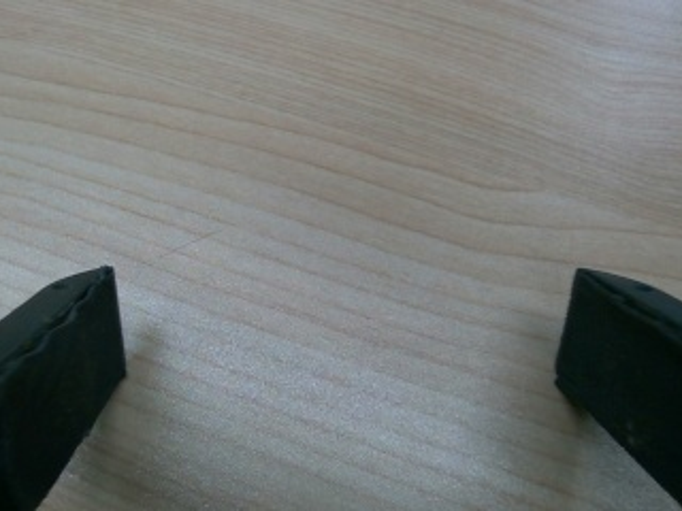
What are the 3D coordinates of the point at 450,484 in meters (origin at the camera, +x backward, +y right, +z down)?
(-0.091, 0.021, 0.044)

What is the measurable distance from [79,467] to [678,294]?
137 mm

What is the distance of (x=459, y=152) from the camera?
12.8cm

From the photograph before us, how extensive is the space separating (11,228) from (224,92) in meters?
0.07

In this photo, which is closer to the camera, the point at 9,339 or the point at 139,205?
the point at 9,339

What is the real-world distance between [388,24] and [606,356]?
119 millimetres

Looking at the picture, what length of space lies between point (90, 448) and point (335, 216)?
0.07 metres

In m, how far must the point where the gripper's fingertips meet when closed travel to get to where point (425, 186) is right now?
0.04

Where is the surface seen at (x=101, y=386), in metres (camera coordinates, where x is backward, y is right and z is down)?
(-0.073, -0.040, 0.022)

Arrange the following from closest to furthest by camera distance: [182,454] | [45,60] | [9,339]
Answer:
[9,339]
[182,454]
[45,60]

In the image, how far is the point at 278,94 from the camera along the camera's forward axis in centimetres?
13.3

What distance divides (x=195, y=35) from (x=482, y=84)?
0.09 metres

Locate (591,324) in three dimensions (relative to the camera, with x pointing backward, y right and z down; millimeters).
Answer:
(-81, 41, 11)

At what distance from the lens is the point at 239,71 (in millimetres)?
136

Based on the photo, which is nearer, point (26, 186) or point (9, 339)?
point (9, 339)

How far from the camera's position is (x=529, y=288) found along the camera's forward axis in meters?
0.11

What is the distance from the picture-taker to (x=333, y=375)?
0.10 metres

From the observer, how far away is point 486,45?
0.489 ft

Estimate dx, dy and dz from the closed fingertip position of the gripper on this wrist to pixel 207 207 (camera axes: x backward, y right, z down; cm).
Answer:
(-0.1, -3.2, -1.9)

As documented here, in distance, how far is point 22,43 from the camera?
0.14 m

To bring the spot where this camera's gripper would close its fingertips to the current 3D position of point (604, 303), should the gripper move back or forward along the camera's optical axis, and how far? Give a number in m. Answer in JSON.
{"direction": "back", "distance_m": 0.035}

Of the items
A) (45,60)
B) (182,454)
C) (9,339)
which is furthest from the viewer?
(45,60)

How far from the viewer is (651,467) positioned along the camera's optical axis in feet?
0.23

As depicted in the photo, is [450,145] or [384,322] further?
[450,145]

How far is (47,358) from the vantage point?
59 mm

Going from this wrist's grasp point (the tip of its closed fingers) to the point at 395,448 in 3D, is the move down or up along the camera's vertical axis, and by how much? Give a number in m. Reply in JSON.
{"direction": "down", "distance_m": 0.032}

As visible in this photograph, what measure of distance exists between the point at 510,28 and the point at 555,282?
0.09m
